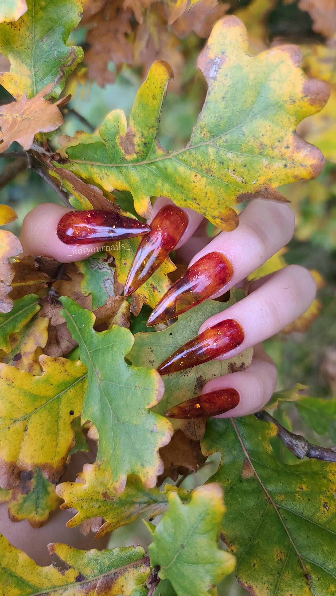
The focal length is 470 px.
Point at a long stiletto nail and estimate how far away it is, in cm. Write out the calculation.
Location: (98, 227)
Opposite edges: (57, 227), (149, 226)
Size in pixels = sqrt((149 - 57)**2 + (227 - 226)**2) = 92 px
Actual size ~ 3.7 cm
Distance = focal length * actual size / size in pixels = 470 * 3.7 / 92 = 18.9 cm
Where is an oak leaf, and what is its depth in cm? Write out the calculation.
Location: (216, 135)
Opposite edges: (84, 178), (326, 89)
Size in pixels = sqrt((326 - 84)**2 + (178 - 89)**2) = 258 px
Actual size ~ 9.0 cm
Distance = focal length * actual size / size in pixels = 470 * 9.0 / 258 = 16.4 cm
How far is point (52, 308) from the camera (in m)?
0.216
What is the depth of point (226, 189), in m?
0.169
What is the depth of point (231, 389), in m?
0.209
